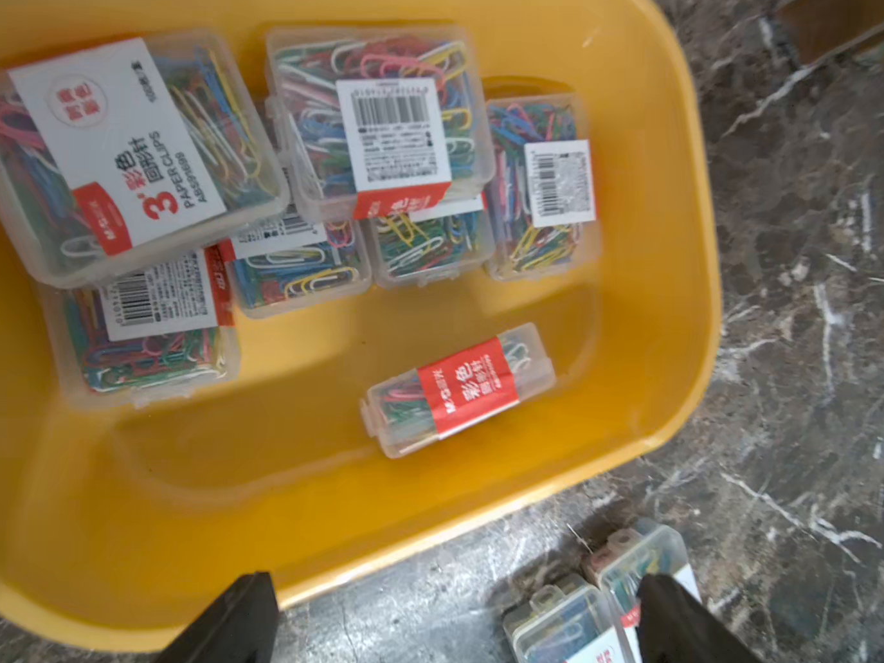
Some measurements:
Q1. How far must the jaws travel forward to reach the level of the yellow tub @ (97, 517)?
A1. 1.4 in more.

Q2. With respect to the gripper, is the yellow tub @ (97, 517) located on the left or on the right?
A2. For the yellow tub @ (97, 517), it's left.

